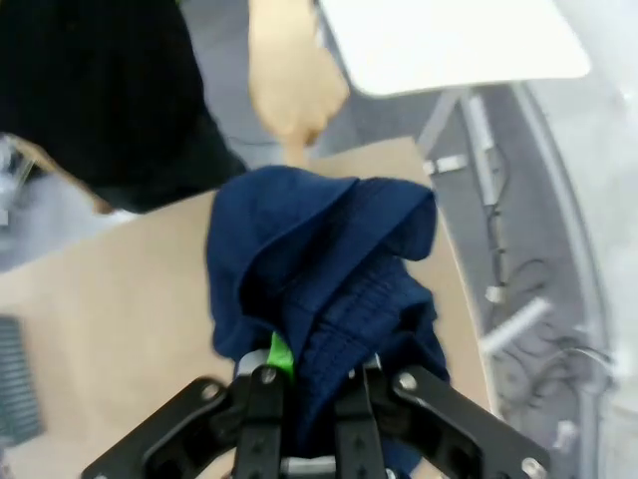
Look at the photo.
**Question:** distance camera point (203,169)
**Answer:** Maybe 0.806 meters.

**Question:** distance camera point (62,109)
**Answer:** Maybe 0.409 meters.

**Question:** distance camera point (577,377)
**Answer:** Maybe 1.296 meters.

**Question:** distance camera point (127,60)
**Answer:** Maybe 0.433 meters.

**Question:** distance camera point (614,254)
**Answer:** Maybe 1.172 meters.

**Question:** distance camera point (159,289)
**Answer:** Maybe 0.595 meters.

